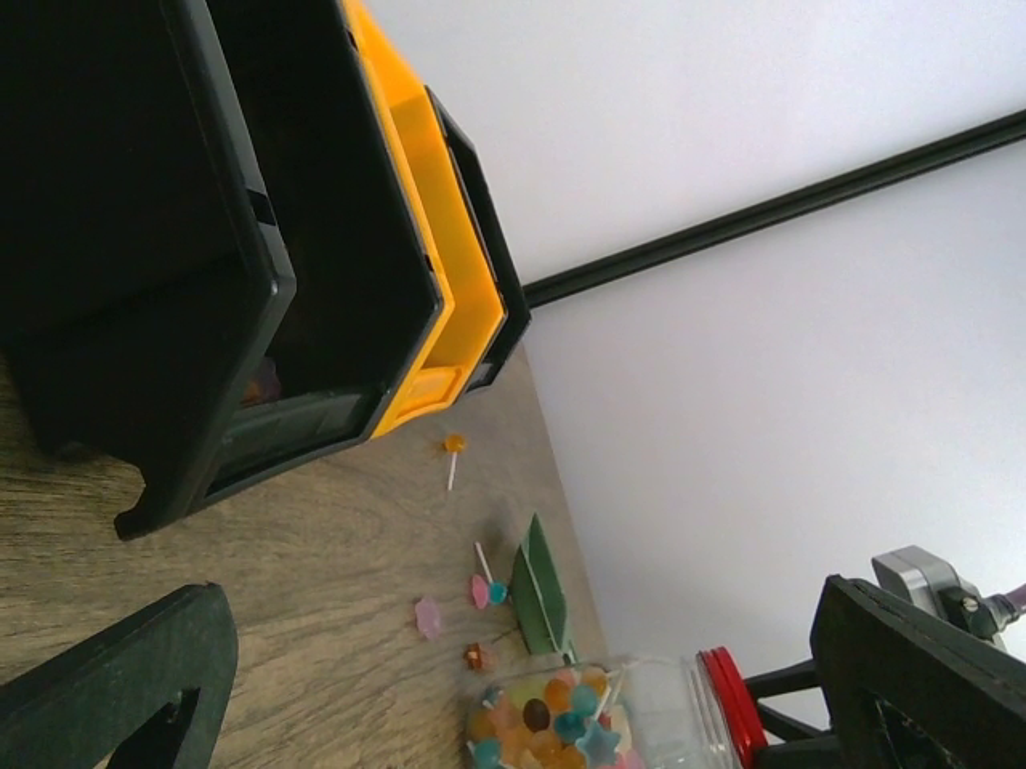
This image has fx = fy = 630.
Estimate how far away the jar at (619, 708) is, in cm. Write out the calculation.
True span ≈ 14.0 cm
Endpoints: (470, 708), (754, 708)
Span in the image = 754 − 470 = 284 px
Distance = focal length × true span ÷ span in the image = 630 × 14.0 ÷ 284 = 31.1 cm
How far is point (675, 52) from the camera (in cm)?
56.7
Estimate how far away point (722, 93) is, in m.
0.638
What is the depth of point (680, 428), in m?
0.864
